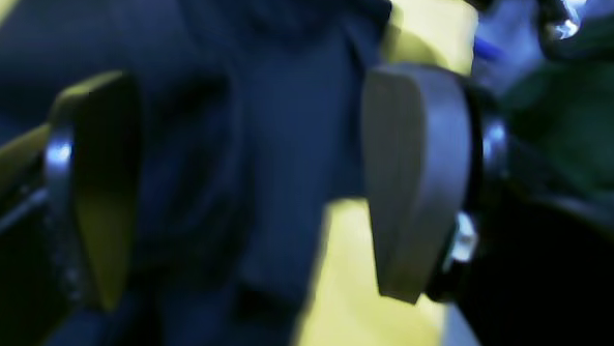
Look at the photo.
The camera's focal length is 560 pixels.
how far away is point column 168, row 84 from the camera in this shot
=> Approx. 11 inches
how far away is point column 228, row 142 from the camera in this shot
=> Approx. 11 inches
how far away is point column 298, row 208 from the camera in this shot
=> Approx. 12 inches
how far away is point column 192, row 319 from the camera in this shot
=> Approx. 9 inches
how far away is point column 264, row 233 from the camera in this shot
=> Approx. 11 inches
how far away is point column 13, row 89 from the camera in this shot
=> Approx. 8 inches
